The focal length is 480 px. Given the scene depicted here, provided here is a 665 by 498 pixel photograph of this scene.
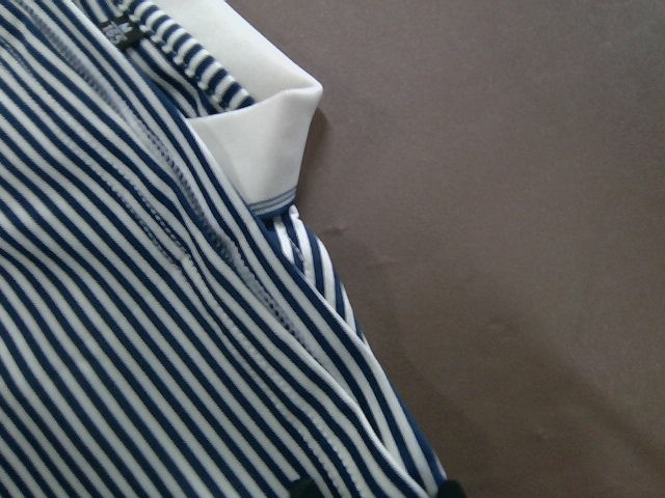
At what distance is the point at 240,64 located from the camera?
0.561 feet

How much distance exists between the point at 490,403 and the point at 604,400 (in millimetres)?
35

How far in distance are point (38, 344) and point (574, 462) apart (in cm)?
17.9

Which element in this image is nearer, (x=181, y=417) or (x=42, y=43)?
(x=181, y=417)

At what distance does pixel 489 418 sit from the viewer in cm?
15.5

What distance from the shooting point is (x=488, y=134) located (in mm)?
170

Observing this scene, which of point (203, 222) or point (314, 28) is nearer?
point (203, 222)

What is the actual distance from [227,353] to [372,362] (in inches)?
1.85

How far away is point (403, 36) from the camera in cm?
17.9

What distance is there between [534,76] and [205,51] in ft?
0.39

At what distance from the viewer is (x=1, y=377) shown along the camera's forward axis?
0.16 m

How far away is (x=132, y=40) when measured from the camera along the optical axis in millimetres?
176

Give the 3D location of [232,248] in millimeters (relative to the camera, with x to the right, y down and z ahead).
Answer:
(-34, 0, 159)

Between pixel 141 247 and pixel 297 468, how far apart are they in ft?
0.29

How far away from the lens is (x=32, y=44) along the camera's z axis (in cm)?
18.0

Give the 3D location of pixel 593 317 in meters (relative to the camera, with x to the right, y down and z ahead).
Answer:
(0.085, 0.023, 0.157)

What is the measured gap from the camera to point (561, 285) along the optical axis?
159mm

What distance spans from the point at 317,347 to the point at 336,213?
4.8 cm

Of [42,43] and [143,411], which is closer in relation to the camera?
[143,411]

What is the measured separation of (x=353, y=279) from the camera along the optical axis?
166 mm

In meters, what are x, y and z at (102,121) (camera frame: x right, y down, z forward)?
(-0.081, -0.044, 0.169)
